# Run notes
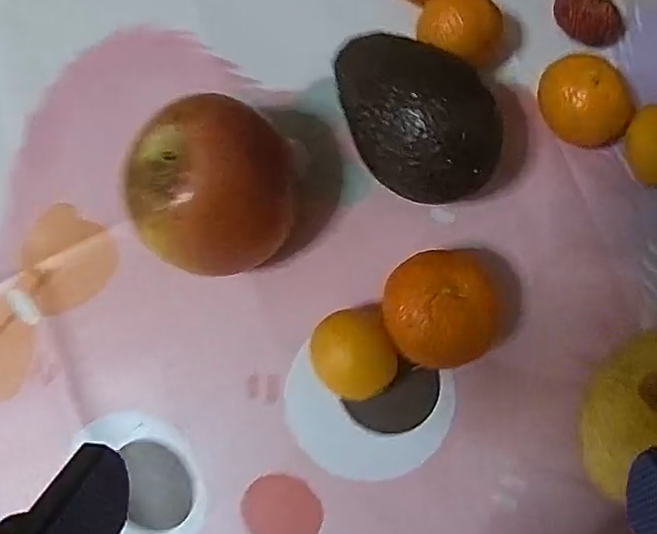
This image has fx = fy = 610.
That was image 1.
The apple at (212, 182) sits 0.205 meters from the camera.
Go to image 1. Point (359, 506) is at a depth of 0.234 meters.
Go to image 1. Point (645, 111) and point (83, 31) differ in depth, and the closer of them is point (645, 111).
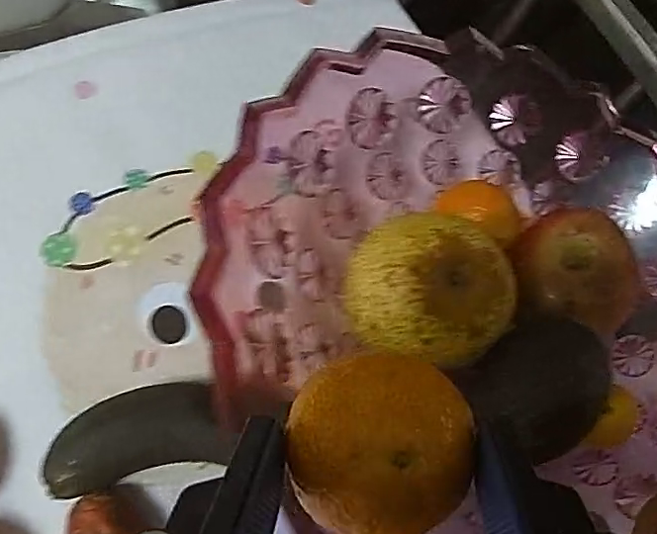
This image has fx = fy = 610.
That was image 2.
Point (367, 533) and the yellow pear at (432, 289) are 0.131 meters apart.
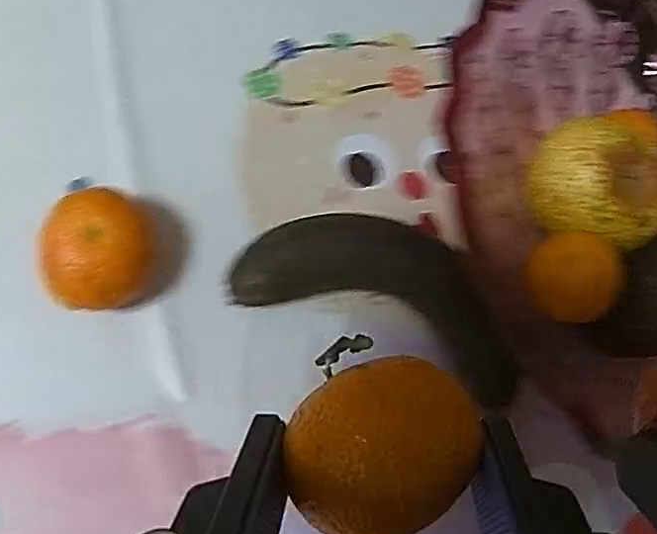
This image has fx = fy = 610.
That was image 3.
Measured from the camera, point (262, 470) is 0.098 meters away.
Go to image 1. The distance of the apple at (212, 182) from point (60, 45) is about 0.152 meters.
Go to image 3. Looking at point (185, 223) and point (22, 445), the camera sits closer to point (22, 445).
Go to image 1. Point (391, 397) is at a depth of 0.241 meters.
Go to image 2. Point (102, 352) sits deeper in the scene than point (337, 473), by 0.141 meters.
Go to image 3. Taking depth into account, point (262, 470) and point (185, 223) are 0.168 meters apart.
